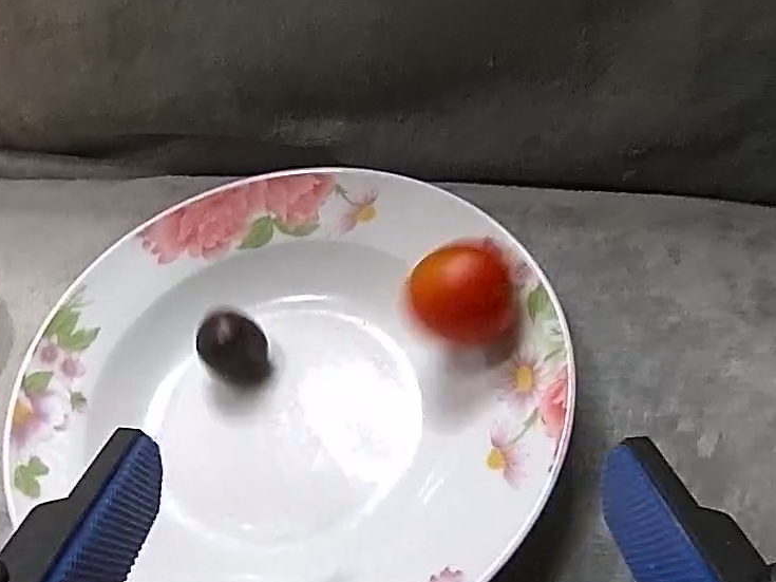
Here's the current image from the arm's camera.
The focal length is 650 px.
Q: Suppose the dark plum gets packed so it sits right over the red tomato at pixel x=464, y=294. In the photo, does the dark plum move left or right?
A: Right
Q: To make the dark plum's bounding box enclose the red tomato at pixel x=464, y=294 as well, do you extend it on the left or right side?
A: Right
